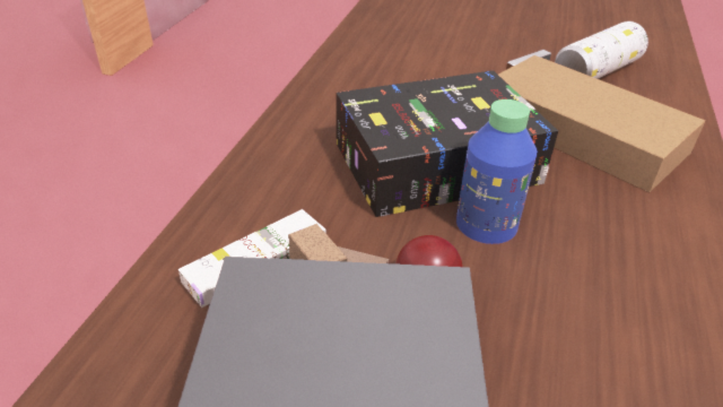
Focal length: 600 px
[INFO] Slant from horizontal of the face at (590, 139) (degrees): 90
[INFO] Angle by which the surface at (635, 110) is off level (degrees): 0
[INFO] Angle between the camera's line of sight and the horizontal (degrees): 39
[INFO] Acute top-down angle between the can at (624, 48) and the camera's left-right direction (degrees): 39
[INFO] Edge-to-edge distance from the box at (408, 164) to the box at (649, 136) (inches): 0.3
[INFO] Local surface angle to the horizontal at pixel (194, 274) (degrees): 0
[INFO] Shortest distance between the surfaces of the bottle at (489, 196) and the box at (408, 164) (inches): 0.3
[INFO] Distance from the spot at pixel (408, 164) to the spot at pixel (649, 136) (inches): 10.1
